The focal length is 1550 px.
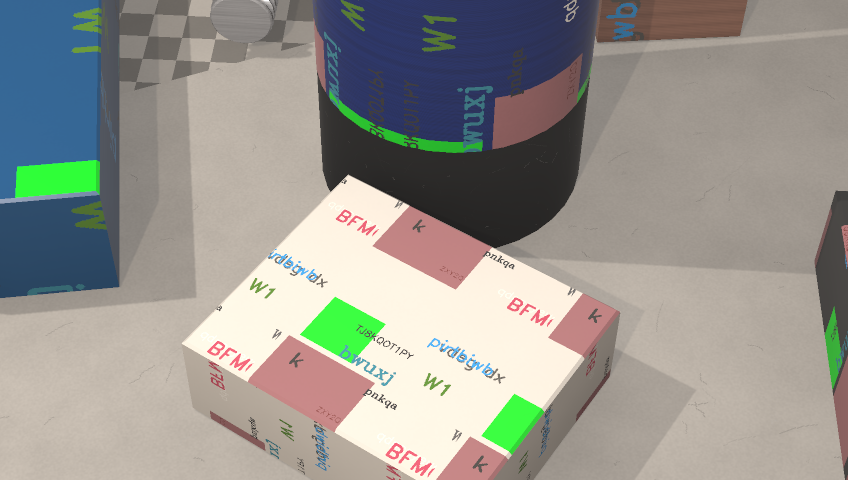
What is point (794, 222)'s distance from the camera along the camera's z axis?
44.2 centimetres

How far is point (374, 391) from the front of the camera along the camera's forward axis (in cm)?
36.6

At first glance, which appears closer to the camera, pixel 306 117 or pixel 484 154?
pixel 484 154

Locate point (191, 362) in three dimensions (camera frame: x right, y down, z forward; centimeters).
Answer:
(-5.7, 3.0, 38.0)

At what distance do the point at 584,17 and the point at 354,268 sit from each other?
0.086m

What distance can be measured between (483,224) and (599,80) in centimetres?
8.1

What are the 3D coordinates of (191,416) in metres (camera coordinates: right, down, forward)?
(-0.059, 0.045, 0.396)

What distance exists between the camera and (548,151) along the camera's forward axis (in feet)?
1.367

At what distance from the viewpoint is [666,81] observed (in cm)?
48.0

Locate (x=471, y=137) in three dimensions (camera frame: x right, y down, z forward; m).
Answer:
(0.012, -0.026, 0.399)

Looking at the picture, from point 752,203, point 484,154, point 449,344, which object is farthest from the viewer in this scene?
point 752,203

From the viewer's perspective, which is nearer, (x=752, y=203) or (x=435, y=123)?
(x=435, y=123)

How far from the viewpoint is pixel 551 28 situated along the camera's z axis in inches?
15.01

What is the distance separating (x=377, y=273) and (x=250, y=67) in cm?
11.9

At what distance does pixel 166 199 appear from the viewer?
17.54 inches

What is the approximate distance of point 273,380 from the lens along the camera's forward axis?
1.208 feet

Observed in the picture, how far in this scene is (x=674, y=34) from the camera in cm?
49.1

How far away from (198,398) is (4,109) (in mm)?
96

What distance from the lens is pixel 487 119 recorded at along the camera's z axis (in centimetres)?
39.5

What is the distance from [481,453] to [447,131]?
88 mm

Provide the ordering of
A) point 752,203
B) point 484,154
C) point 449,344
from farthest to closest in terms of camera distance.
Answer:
point 752,203 > point 484,154 > point 449,344

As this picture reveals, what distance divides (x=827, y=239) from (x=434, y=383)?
121 millimetres
